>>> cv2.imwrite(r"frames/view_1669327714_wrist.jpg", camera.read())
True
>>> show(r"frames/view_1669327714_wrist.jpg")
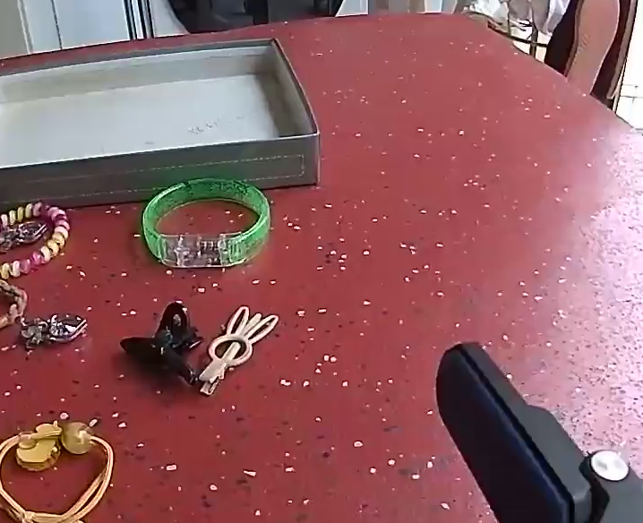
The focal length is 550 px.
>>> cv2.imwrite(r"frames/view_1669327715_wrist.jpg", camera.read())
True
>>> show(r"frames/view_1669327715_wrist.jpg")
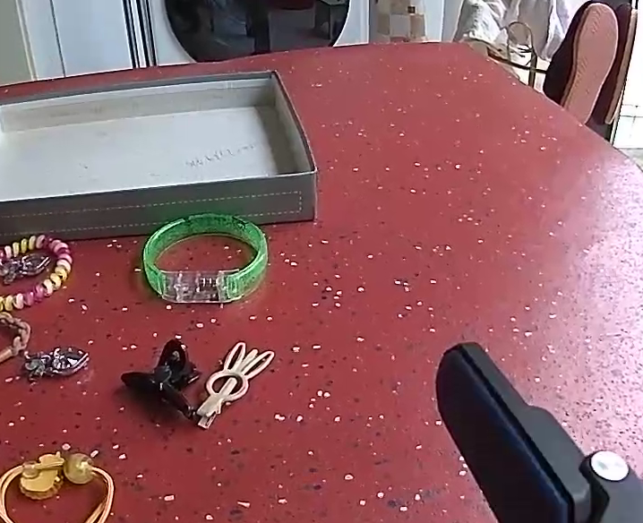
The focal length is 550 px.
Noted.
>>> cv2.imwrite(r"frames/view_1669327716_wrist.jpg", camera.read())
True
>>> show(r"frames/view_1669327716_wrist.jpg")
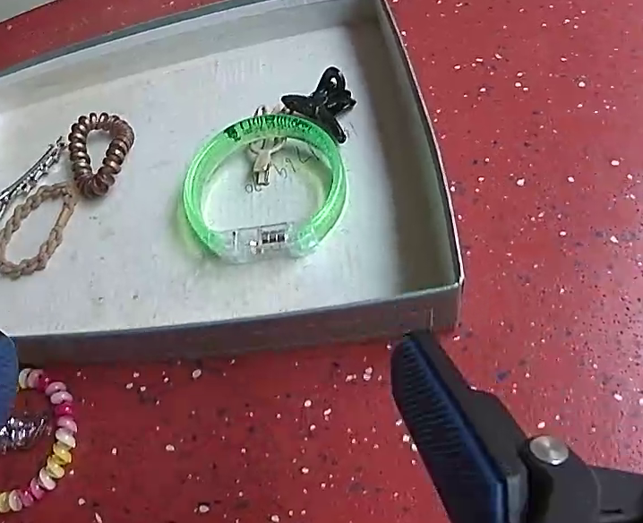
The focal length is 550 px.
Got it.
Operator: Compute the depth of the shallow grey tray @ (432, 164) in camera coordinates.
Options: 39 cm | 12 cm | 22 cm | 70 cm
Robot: 22 cm
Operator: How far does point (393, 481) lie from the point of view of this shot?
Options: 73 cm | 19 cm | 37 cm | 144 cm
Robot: 19 cm
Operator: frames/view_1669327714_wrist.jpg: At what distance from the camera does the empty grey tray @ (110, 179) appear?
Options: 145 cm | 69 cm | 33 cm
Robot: 33 cm
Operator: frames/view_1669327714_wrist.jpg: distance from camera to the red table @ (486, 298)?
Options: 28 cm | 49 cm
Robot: 28 cm
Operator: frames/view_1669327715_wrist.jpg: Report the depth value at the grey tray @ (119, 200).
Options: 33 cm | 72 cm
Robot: 33 cm
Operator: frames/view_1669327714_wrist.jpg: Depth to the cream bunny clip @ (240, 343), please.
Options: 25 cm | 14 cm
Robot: 25 cm
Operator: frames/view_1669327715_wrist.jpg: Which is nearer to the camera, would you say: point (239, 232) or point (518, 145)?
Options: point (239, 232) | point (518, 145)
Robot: point (239, 232)
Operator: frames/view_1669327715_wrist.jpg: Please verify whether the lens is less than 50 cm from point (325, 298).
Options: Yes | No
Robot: Yes
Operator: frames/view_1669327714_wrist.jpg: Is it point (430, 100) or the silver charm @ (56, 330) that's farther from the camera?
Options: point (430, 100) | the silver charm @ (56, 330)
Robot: point (430, 100)
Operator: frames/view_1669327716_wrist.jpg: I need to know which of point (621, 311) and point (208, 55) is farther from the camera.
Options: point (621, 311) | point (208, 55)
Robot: point (208, 55)
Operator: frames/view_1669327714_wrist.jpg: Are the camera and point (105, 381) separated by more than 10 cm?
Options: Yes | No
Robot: Yes
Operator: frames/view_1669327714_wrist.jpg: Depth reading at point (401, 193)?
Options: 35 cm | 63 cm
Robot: 35 cm
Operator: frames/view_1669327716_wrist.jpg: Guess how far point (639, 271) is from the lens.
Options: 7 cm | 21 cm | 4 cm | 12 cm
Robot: 21 cm
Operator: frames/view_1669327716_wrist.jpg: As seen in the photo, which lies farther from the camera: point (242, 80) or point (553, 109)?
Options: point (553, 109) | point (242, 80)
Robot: point (242, 80)
